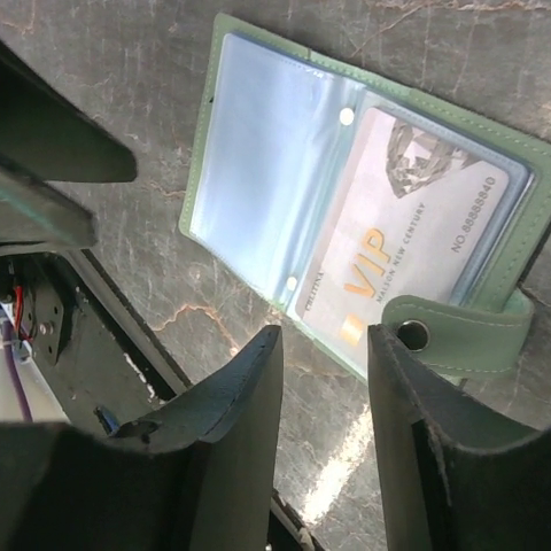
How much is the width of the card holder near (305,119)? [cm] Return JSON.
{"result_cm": 9.8}
